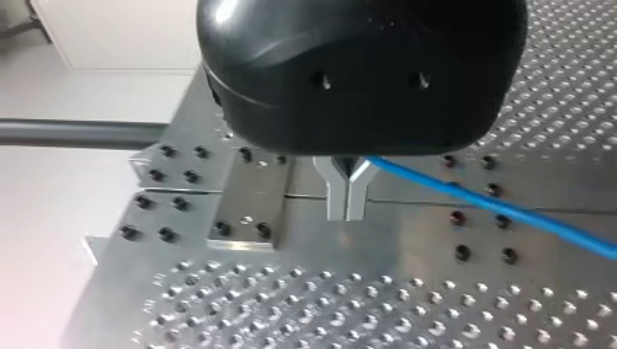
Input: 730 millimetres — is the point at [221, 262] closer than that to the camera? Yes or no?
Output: Yes.
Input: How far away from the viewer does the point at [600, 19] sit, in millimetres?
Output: Approximately 506 millimetres.
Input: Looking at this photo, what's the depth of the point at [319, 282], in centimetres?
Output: Approximately 29.4 centimetres.
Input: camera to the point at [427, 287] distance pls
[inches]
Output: Approximately 11.3 inches.
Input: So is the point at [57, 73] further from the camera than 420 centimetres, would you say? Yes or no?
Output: No.
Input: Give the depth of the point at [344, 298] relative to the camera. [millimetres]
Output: Approximately 285 millimetres.
